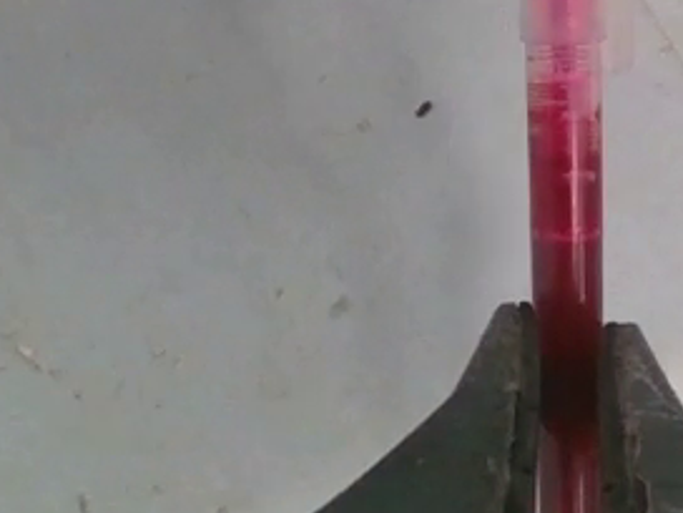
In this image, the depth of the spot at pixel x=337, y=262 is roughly 20 cm.
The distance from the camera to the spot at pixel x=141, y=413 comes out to 21 cm.
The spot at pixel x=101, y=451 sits 22 cm from the camera.
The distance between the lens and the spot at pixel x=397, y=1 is 20 cm.
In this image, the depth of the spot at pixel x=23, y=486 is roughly 22 cm.
